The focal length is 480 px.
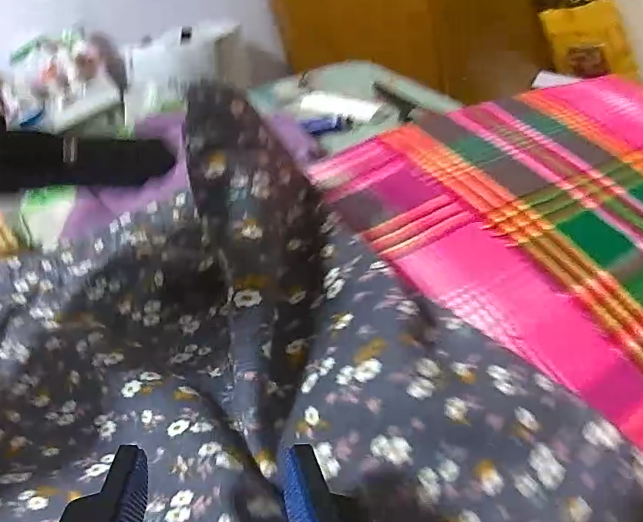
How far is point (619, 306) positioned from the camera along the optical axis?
19.4 centimetres

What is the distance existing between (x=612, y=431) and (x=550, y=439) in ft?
0.091

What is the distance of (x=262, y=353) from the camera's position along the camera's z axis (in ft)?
0.599

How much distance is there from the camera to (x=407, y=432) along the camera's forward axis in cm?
15.7

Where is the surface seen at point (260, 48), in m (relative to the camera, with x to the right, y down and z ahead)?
(-0.188, -0.779, 1.614)

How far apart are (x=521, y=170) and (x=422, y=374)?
0.567ft

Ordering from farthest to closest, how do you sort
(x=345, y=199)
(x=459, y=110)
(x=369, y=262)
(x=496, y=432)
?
1. (x=459, y=110)
2. (x=345, y=199)
3. (x=369, y=262)
4. (x=496, y=432)

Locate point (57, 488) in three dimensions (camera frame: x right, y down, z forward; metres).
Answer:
(-0.105, 0.092, 0.156)

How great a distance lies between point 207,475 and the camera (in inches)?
6.00

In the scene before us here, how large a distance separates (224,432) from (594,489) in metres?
0.137

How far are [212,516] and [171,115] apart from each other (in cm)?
56.2

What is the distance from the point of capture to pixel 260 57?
1634 millimetres

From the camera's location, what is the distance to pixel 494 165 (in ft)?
0.945

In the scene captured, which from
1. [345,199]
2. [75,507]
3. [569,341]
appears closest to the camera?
[75,507]

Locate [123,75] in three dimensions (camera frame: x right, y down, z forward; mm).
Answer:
(-584, -604, 1329)

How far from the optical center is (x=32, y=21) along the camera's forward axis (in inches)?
45.48

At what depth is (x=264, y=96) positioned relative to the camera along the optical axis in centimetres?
77.2

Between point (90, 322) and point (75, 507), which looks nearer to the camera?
point (75, 507)

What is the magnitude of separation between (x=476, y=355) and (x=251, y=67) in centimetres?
166.6

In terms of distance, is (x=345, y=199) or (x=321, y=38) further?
(x=321, y=38)

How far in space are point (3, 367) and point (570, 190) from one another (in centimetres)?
34.4

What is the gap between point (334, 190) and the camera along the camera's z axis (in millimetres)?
291

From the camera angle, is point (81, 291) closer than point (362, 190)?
Yes
